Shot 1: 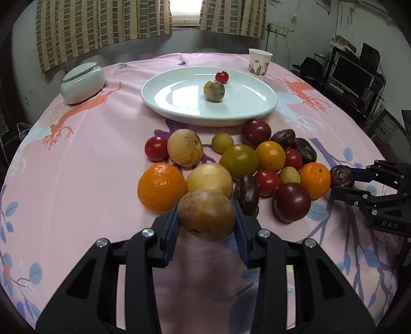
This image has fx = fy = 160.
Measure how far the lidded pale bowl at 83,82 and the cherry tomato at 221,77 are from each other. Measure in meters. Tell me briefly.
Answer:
Roughly 0.345 meters in a straight line.
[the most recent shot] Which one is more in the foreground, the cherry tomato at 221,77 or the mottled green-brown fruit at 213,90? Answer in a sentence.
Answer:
That's the mottled green-brown fruit.
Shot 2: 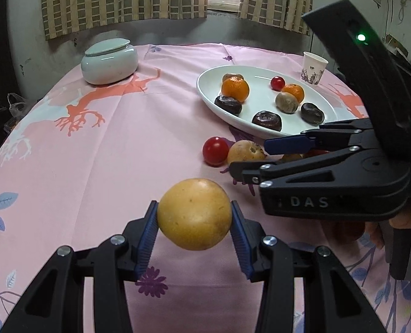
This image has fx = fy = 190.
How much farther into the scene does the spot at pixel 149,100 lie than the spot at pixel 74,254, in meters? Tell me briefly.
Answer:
About 0.230 meters further away.
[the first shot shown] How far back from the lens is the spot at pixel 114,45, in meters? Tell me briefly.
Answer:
0.659 meters from the camera.
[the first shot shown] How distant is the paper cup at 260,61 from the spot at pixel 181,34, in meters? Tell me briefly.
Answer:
Close to 0.733 meters.
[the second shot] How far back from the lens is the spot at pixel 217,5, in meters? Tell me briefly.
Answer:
0.730 meters.
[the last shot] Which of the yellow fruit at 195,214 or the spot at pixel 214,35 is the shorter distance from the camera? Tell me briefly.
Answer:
The yellow fruit at 195,214, I think.
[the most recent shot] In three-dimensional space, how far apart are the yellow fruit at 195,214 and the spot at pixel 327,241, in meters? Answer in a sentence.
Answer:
They're about 0.158 meters apart.
